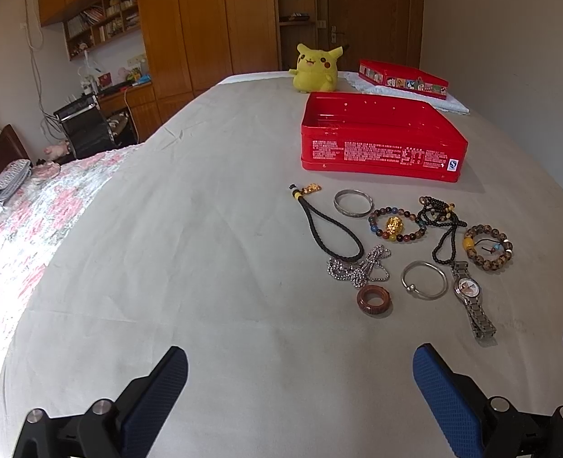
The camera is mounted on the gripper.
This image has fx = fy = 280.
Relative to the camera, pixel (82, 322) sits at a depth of 23 centimetres.
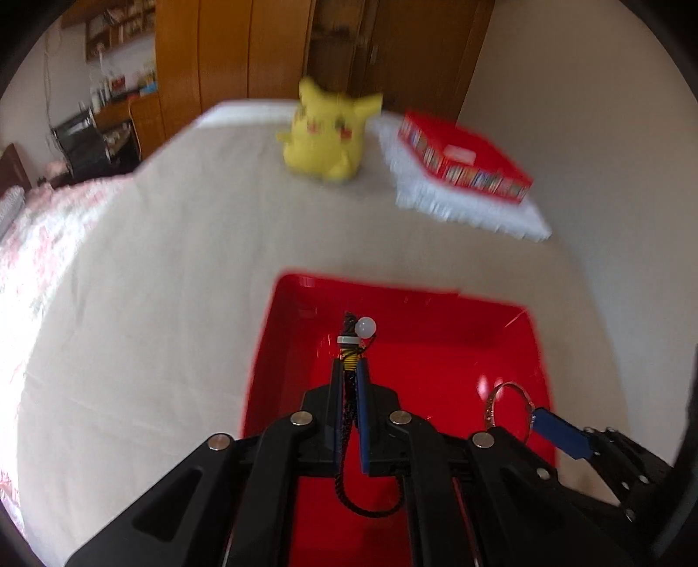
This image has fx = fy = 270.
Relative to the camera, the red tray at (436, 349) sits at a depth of 27 centimetres.
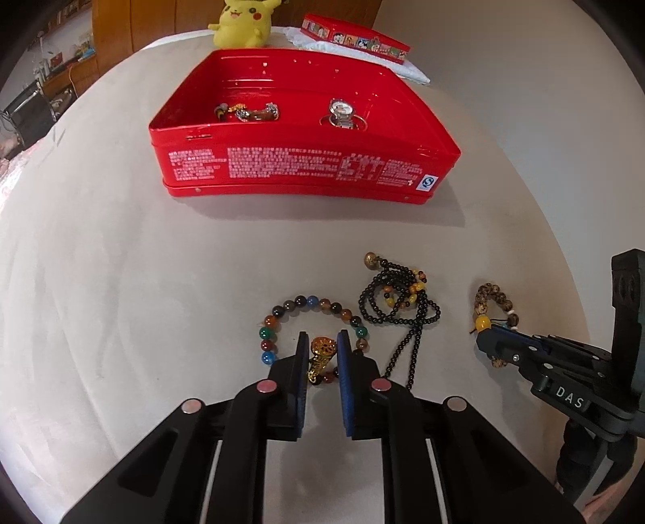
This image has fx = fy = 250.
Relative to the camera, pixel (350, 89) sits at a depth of 30 centimetres.
